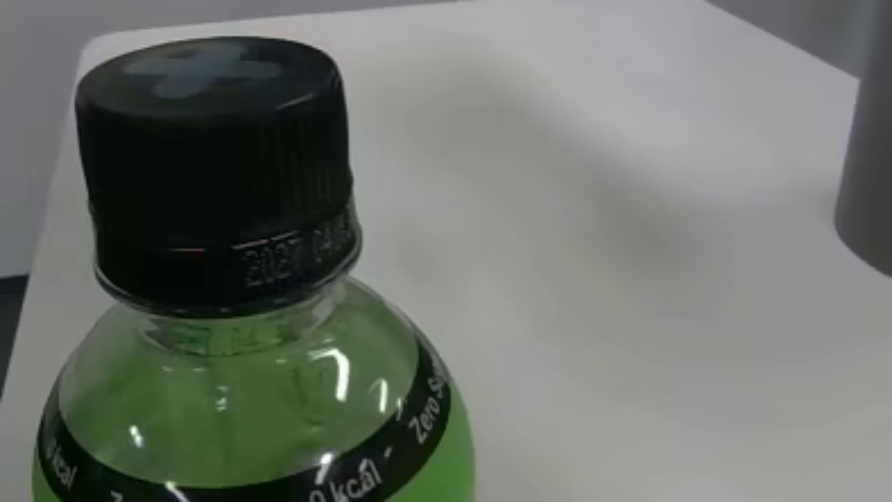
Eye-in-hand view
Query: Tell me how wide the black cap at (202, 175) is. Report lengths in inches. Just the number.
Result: 1.1
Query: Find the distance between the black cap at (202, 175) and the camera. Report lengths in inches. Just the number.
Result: 3.5
